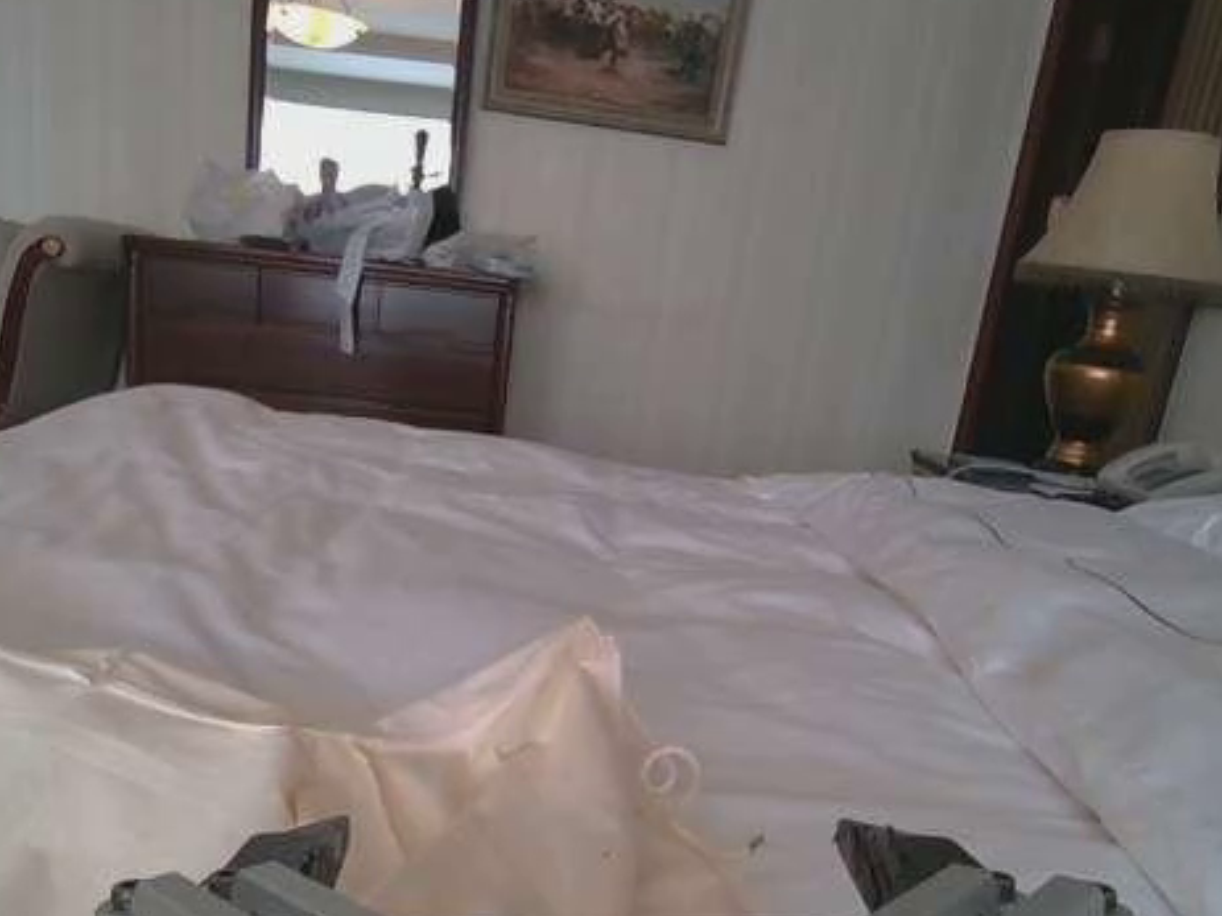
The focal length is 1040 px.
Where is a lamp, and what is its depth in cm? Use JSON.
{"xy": [1133, 236], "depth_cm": 210.6}
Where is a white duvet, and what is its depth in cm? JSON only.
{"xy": [1041, 685], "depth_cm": 72.3}
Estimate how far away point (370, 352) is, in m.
3.120
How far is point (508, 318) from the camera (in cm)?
309.5
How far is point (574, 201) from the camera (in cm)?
346.2
